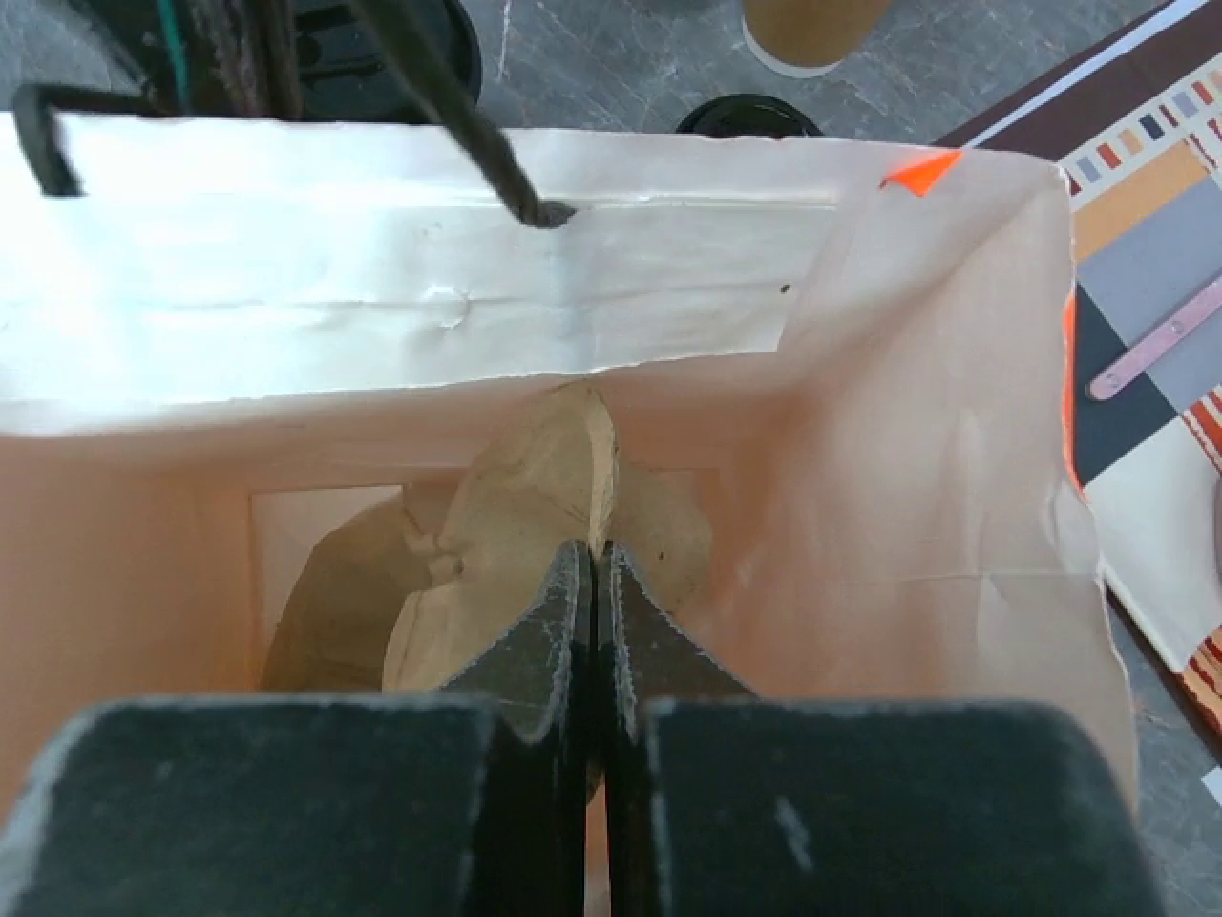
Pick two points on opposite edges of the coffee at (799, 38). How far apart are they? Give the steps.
Actual size ≈ 5.8 cm
Edges: (747, 38), (863, 38)
Size in pixels = 863 − 747 = 116 px
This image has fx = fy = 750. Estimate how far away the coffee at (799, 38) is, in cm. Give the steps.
Depth = focal length × actual size ÷ size in pixels = 750 × 5.8 ÷ 116 = 37.5 cm
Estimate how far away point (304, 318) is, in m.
0.130
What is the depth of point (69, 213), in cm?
11.3
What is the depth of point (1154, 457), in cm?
37.3
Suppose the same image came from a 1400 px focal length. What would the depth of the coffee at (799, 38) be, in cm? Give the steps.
Depth = focal length × actual size ÷ size in pixels = 1400 × 5.8 ÷ 116 = 70.0 cm
